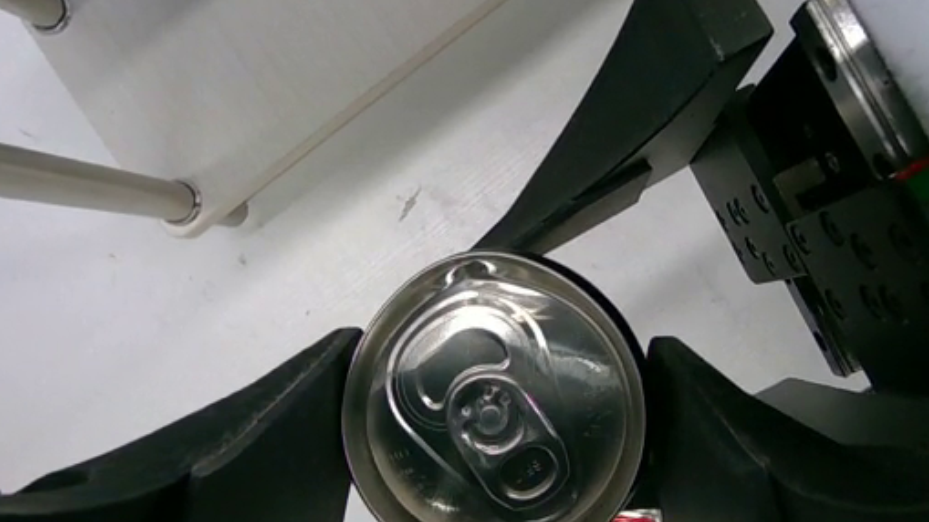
1. The black can at (493,417) — depth?
12.4 centimetres
